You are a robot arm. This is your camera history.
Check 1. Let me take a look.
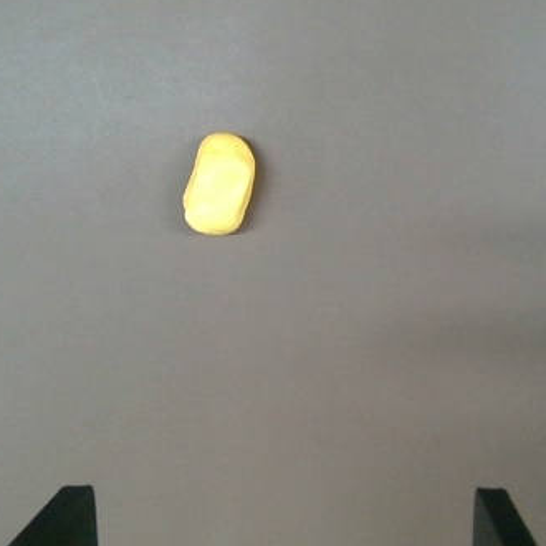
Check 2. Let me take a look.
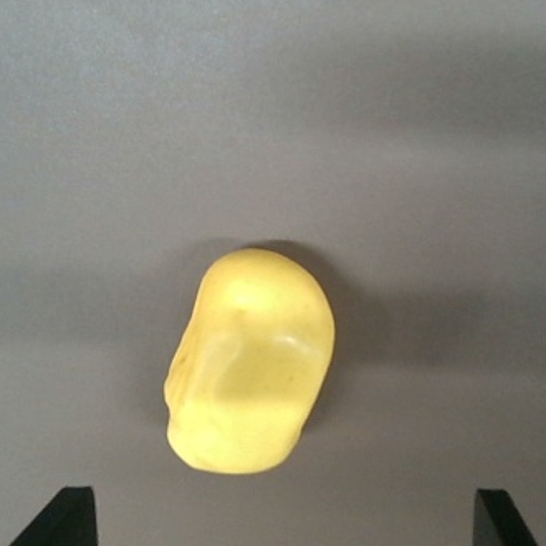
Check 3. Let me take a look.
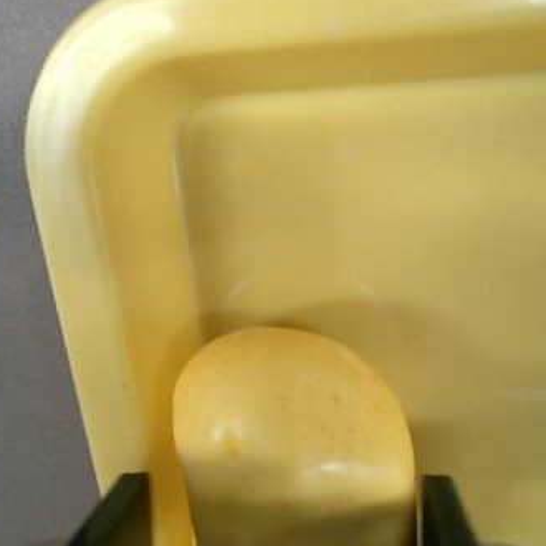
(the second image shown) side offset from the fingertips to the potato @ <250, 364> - Left by 0.015 metres.
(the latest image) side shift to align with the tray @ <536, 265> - Right by 0.063 metres.
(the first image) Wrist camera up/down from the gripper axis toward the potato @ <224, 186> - Up.
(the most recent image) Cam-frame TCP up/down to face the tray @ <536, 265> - Up.
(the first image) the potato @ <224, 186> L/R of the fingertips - Left.
